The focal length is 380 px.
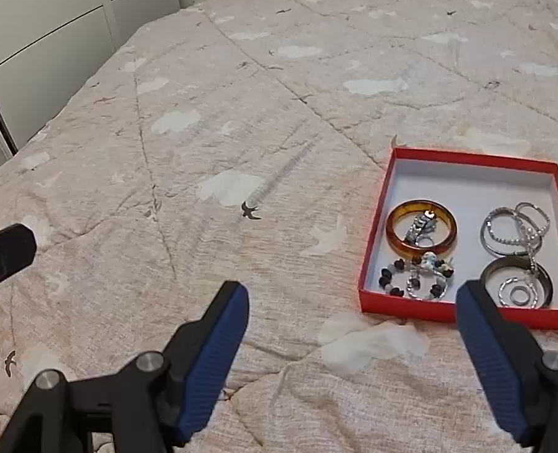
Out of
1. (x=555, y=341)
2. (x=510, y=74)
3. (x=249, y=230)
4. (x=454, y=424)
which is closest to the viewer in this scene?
(x=454, y=424)

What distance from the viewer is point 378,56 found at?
723mm

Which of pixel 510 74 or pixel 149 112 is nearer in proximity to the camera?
pixel 510 74

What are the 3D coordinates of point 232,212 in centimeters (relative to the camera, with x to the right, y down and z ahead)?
(-5.7, -1.6, 45.7)

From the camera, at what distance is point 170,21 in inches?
49.14

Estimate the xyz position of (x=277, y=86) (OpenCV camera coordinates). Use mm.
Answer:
(-9, -267, 694)

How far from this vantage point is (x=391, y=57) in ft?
2.340

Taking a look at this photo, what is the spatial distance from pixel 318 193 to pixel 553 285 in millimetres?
282

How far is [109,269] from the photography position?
1.450 feet

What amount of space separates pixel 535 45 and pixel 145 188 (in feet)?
2.917

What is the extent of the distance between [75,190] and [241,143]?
0.293 meters

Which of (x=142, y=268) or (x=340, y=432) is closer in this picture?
(x=340, y=432)

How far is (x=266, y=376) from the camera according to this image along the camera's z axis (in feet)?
1.017

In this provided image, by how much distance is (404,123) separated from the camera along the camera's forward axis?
523mm

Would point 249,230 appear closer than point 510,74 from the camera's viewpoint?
Yes

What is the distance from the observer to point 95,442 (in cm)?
29.5

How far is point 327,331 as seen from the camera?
12.59 inches

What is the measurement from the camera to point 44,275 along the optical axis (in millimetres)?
456

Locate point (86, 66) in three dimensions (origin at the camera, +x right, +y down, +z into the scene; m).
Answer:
(-0.834, -0.621, 1.329)

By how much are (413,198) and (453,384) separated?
0.745 ft

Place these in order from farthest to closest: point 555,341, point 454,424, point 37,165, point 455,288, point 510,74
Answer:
point 37,165
point 510,74
point 455,288
point 555,341
point 454,424

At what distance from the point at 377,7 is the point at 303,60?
0.442 metres

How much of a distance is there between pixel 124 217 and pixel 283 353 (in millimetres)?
300
